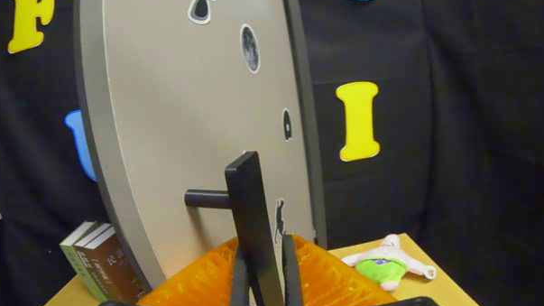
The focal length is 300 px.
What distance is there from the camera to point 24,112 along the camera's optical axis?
62.8 cm

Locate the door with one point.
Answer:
(189, 99)

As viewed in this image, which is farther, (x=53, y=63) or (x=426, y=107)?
(x=426, y=107)

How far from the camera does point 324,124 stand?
0.971 m

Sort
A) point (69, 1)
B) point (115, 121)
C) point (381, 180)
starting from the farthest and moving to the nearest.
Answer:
point (381, 180) > point (69, 1) > point (115, 121)

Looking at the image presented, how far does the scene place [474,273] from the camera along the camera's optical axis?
86.9 centimetres

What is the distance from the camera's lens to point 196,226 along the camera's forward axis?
0.159 meters

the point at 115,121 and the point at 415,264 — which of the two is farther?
the point at 415,264

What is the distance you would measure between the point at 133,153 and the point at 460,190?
118.5cm

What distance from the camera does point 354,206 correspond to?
1.091 metres

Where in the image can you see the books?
(100, 260)

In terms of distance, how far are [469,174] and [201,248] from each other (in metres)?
1.082

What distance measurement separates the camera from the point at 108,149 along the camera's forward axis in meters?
0.111

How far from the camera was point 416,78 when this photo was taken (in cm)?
97.9

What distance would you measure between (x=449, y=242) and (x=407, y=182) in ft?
1.255

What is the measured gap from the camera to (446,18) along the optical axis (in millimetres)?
811

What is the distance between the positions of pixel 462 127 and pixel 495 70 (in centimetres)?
29.7

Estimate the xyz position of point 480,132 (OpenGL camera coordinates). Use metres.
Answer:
(0.722, 0.046, -0.815)

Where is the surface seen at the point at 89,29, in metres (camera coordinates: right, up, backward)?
(-0.080, 0.058, -0.097)

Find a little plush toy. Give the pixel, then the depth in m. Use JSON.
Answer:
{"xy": [387, 264], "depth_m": 0.652}
